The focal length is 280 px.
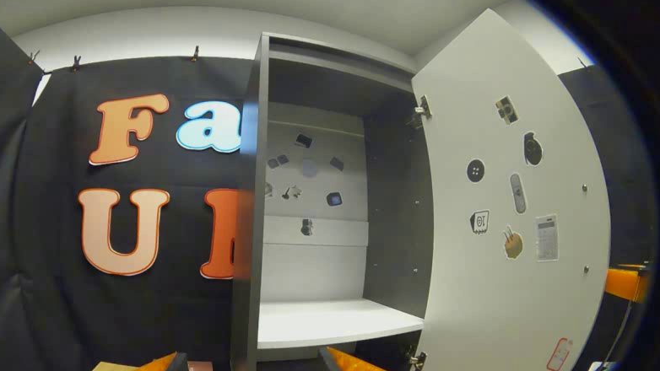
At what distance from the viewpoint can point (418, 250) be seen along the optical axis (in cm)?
53.8

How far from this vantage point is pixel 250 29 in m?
1.03

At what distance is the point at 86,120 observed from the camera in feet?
2.11

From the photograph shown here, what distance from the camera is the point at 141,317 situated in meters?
0.56

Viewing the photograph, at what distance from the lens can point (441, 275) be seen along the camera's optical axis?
45.5 centimetres

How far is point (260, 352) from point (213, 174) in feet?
1.95

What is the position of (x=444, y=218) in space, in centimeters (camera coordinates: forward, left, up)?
(48.5, -22.3, -5.9)

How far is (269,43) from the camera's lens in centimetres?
48.1

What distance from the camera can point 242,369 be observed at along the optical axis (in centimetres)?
32.1

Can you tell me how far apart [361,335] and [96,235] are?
2.583 feet

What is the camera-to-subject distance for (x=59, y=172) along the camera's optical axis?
1.843ft

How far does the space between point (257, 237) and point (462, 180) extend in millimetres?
373

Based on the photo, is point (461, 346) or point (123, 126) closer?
point (461, 346)

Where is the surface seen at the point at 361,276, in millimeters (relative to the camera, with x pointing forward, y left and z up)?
(699, -97, -272)

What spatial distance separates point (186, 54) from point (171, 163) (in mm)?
595

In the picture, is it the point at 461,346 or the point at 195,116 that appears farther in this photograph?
the point at 195,116

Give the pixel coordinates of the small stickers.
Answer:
(515, 194)
